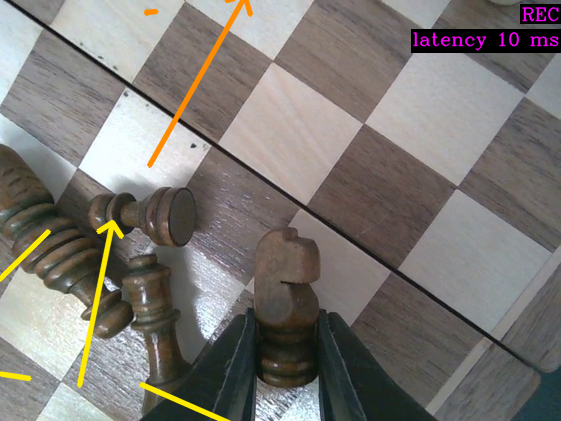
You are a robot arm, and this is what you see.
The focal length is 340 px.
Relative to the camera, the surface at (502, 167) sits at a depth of 9.1 centimetres.
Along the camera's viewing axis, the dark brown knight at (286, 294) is 8.5 centimetres out.
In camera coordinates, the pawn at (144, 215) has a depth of 8.6 centimetres.
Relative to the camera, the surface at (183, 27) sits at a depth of 9.7 centimetres.
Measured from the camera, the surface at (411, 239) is 9.4 centimetres away.
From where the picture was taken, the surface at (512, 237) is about 9.2 centimetres away.
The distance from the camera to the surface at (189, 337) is 10.1 centimetres.
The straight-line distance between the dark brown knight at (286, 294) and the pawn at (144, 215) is 4.0 centimetres.
